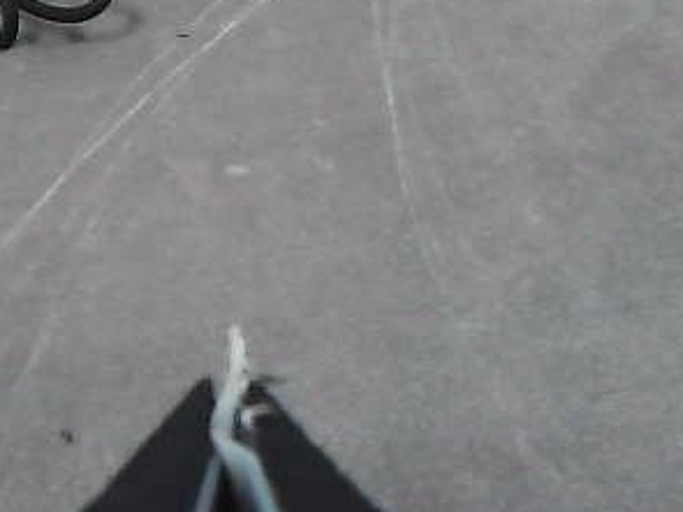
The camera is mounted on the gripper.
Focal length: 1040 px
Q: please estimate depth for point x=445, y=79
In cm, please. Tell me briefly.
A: Close to 42.7 centimeters.
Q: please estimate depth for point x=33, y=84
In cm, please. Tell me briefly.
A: Close to 43.7 centimeters.
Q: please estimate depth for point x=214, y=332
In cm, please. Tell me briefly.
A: Close to 30.9 centimeters.
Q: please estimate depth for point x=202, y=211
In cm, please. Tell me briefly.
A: Close to 35.8 centimeters.
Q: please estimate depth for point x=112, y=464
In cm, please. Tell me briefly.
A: Close to 26.9 centimeters.
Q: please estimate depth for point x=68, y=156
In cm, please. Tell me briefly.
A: Close to 39.1 centimeters.
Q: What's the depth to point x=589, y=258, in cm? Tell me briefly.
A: Looks like 33.3 centimeters.
